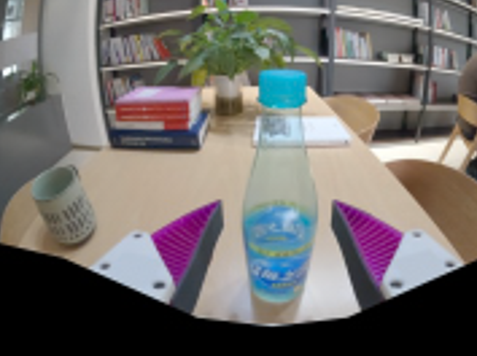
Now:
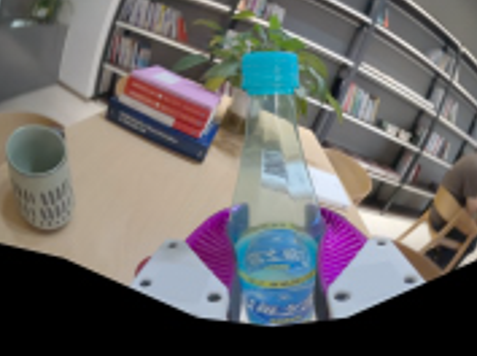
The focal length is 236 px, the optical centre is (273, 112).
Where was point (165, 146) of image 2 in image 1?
[165, 148]
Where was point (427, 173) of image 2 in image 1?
[445, 88]
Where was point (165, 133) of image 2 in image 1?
[160, 137]
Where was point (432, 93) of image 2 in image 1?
[418, 9]
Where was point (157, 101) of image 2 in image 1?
[144, 113]
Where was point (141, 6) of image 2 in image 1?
[116, 45]
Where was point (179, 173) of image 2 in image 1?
[180, 164]
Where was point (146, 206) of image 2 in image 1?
[155, 198]
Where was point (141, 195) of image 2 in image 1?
[150, 192]
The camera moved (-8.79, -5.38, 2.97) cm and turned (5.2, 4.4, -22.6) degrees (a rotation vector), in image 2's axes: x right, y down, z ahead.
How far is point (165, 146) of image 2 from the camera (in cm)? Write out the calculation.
Match in image 1: (165, 148)
Lens distortion: too large to triangulate
Depth by eye ≈ 46.0 cm
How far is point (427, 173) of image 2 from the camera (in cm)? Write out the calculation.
Match in image 1: (445, 88)
Lens distortion: too large to triangulate
Depth by eye ≈ 251.7 cm
